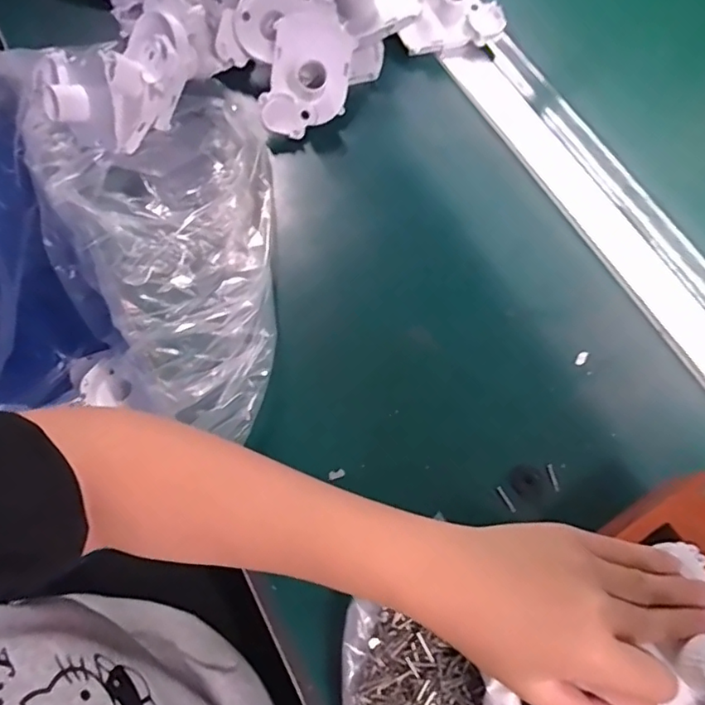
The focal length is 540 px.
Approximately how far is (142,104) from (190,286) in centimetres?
15.1

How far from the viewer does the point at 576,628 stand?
9.17 inches

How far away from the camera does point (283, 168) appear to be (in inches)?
18.54

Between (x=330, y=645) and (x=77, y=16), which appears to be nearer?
(x=330, y=645)

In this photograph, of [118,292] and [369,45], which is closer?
[118,292]

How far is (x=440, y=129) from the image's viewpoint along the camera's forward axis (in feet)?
1.615

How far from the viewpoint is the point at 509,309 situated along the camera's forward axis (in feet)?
1.379

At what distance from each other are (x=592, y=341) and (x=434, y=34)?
313 mm

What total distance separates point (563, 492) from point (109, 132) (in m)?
0.435

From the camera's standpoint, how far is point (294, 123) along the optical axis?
1.524 ft

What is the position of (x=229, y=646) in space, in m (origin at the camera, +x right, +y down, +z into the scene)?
(-0.098, 0.234, 0.434)

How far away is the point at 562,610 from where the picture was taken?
0.782 ft

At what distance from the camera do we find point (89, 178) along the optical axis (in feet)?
1.468

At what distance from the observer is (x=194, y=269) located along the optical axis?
42.6 centimetres

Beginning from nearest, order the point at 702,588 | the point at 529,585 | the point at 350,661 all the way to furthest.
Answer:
the point at 529,585
the point at 702,588
the point at 350,661

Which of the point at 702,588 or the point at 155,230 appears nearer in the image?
the point at 702,588

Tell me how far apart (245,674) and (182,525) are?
19.2cm

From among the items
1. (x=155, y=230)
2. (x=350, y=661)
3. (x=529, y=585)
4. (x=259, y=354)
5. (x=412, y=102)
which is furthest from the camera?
(x=412, y=102)

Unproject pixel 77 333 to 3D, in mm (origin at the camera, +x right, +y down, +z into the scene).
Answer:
(-378, -26, 753)

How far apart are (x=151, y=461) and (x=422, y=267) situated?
250 millimetres

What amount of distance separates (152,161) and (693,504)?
1.507 feet

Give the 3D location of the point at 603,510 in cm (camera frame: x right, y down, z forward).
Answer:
(16.7, 10.5, 36.1)

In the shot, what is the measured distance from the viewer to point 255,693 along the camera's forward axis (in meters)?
0.416
